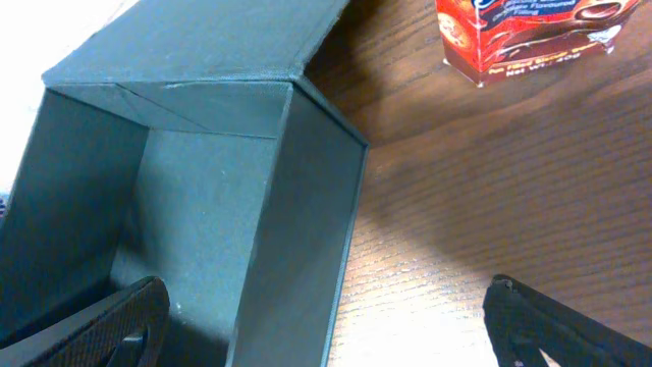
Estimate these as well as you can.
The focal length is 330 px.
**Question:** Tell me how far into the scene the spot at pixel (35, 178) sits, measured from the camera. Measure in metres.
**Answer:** 0.21 m

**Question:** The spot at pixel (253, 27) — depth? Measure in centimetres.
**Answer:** 15 cm

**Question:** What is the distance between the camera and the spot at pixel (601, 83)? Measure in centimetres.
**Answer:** 15 cm

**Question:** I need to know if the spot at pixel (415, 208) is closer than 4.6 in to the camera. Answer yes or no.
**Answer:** No

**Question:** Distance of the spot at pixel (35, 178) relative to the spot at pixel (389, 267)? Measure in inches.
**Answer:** 9 in

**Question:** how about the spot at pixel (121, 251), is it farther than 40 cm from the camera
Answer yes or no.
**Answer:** No

